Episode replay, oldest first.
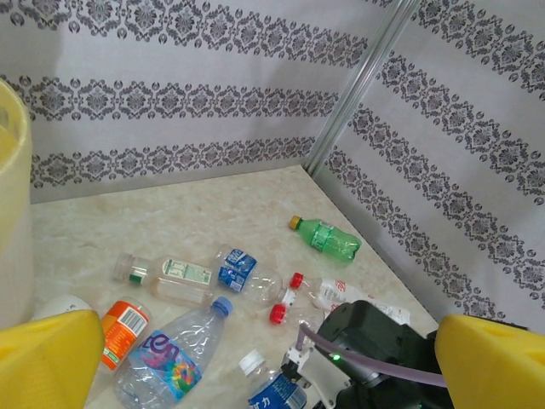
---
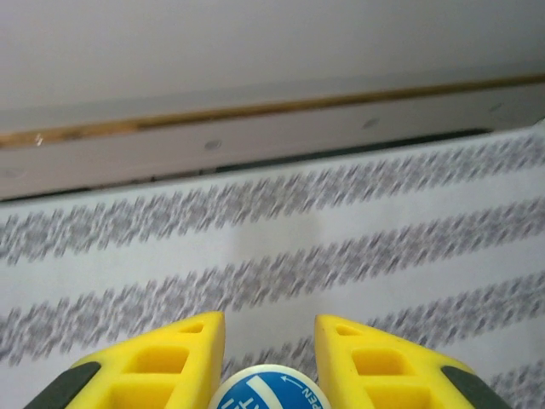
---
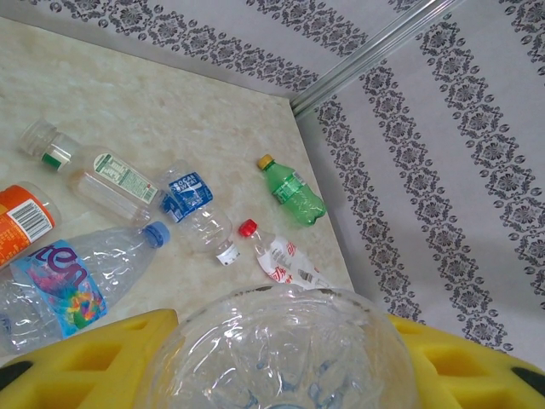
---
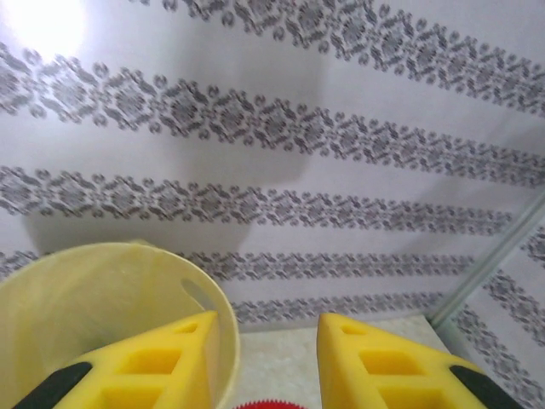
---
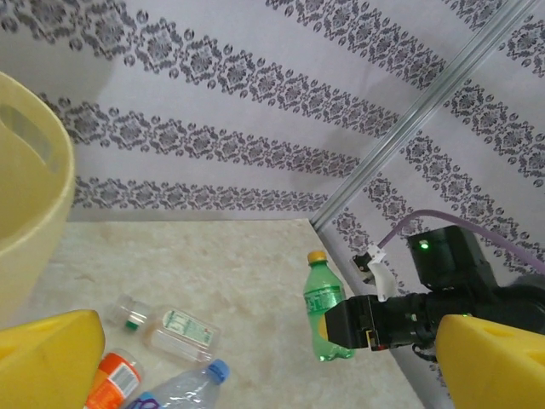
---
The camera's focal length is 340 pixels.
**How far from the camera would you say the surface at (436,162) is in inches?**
28.9 inches.

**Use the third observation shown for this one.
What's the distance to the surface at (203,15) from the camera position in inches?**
20.5 inches.

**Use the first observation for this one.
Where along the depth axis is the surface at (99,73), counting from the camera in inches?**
19.2 inches.

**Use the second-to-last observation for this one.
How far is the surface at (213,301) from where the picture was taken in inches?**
16.8 inches.

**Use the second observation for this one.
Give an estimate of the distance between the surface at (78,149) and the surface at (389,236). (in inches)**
94.8 inches.

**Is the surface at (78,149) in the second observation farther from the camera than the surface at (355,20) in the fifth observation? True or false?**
True.

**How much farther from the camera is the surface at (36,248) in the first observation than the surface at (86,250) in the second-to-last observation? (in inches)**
4.7 inches.

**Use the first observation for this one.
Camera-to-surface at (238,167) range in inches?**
32.6 inches.

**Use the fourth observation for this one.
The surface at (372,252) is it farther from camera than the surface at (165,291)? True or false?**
True.

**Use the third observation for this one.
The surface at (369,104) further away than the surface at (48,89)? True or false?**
True.

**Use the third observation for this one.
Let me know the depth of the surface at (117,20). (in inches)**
19.0 inches.

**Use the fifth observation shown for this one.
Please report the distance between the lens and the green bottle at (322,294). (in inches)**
19.0 inches.

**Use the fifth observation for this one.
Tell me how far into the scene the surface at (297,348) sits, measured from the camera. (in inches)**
25.1 inches.

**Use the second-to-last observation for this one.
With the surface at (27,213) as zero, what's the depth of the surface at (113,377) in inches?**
-14.1 inches.

